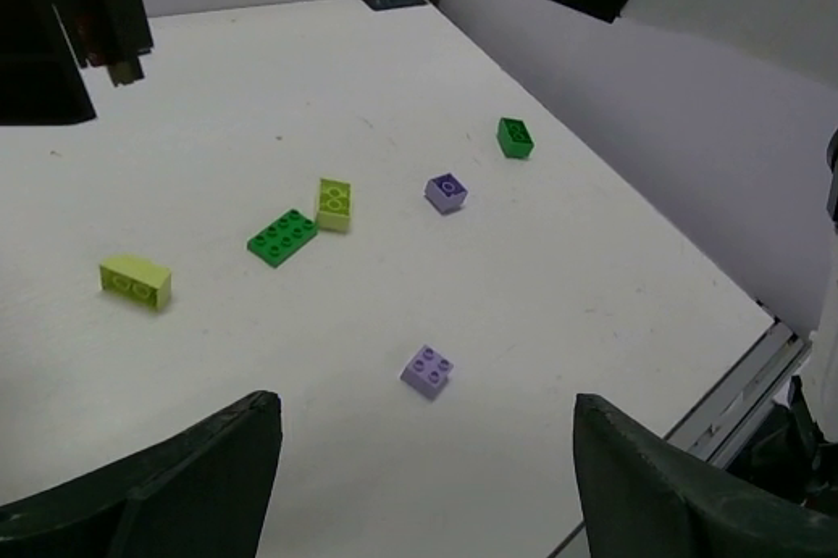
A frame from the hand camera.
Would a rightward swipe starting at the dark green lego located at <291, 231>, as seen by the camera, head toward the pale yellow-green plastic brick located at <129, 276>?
no
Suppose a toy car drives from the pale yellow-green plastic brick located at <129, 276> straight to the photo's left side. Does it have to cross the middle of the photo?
no
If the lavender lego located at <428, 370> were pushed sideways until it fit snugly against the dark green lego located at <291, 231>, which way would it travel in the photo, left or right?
left
